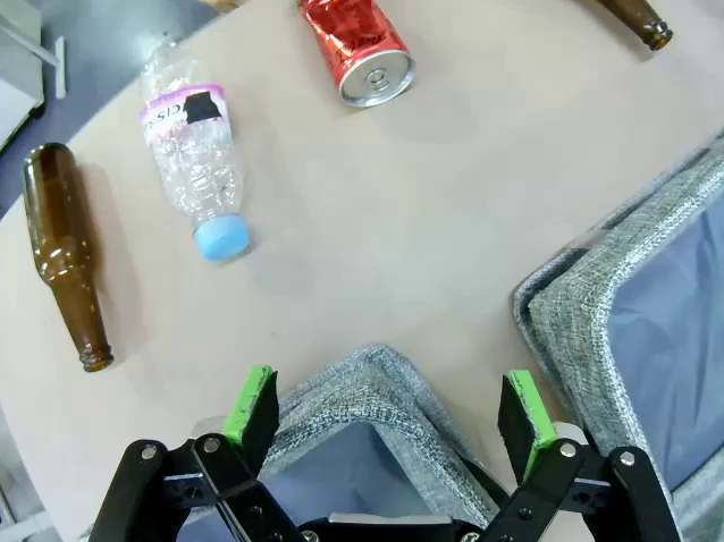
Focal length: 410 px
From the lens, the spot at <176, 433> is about 10.3 inches away.
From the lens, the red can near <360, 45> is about 8.7 inches away.
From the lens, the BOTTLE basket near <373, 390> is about 5.9 inches away.
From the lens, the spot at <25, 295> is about 11.8 inches away.
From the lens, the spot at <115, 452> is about 10.5 inches away.
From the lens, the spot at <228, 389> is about 10.2 inches away.
